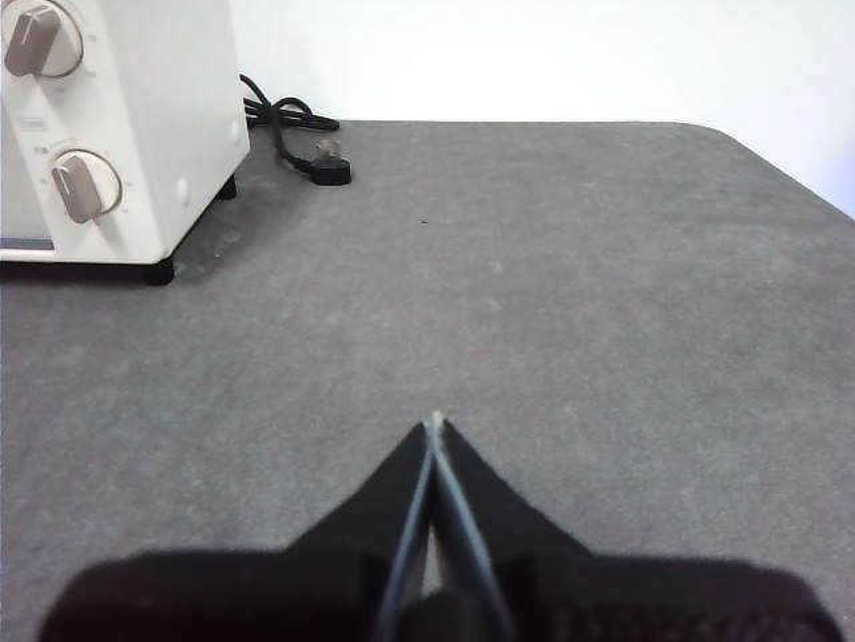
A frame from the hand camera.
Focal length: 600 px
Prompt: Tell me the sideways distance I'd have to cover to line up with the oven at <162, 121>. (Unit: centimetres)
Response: 16.2 cm left

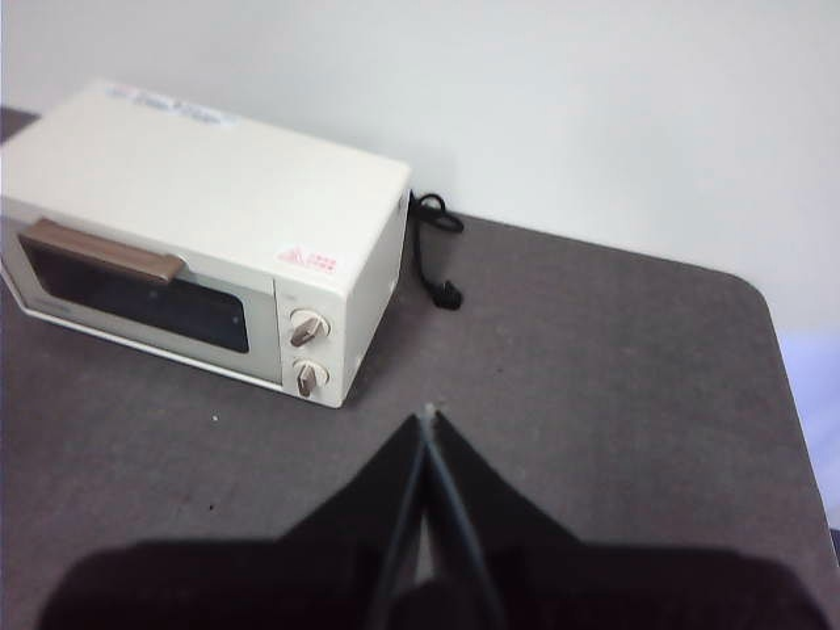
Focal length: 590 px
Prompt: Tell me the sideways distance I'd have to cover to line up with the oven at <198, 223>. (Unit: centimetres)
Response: 20.0 cm left

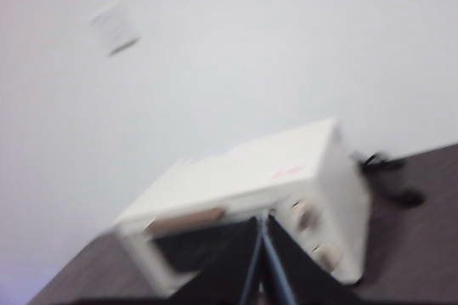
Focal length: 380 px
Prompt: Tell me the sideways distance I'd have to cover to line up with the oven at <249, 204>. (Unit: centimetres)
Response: 2.1 cm left

